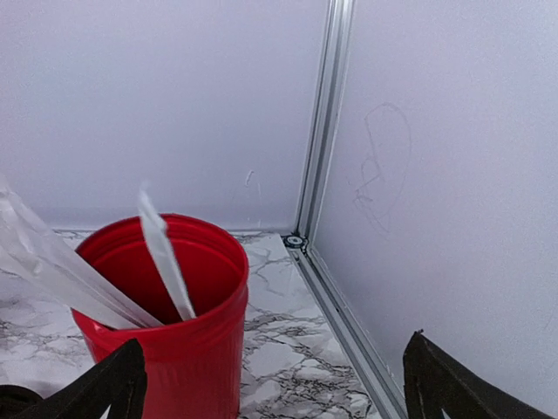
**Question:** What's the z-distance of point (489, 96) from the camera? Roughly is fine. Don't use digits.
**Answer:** Eight inches.

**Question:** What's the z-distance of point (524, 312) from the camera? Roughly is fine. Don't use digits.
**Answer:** Six inches.

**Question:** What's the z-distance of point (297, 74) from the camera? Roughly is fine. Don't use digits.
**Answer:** Eighteen inches.

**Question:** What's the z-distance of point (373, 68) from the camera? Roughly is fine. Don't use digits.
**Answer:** Fourteen inches.

